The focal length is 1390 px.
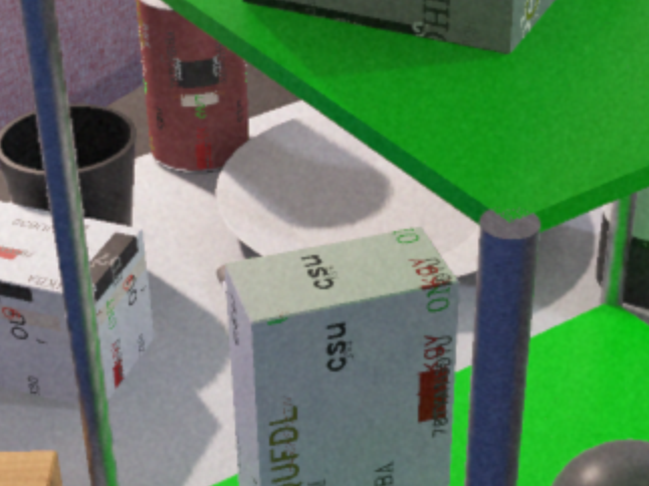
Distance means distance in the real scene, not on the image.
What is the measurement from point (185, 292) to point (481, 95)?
0.48 meters

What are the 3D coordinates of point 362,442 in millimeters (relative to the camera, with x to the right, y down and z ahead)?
(14, 76, 528)

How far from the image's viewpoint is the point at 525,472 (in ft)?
2.17

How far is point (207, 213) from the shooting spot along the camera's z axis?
34.03 inches

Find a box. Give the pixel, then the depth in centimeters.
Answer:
(342, 430), 52.2 centimeters

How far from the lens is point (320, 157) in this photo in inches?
35.54

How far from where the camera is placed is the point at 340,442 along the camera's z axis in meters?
0.53

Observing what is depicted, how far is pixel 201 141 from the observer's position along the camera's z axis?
0.89 meters

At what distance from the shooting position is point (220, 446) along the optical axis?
689 millimetres

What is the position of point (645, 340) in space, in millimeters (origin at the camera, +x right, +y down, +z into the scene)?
(171, 52, 745)

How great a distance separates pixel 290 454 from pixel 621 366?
267 millimetres

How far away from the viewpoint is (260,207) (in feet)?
2.78

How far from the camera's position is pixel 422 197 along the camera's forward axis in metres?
0.87
